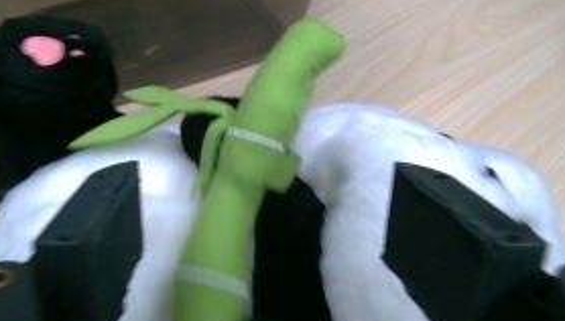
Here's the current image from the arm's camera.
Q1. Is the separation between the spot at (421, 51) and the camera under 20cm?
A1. Nope.

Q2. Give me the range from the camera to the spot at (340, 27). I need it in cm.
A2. 36.9cm.

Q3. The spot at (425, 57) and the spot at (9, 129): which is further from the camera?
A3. The spot at (425, 57).

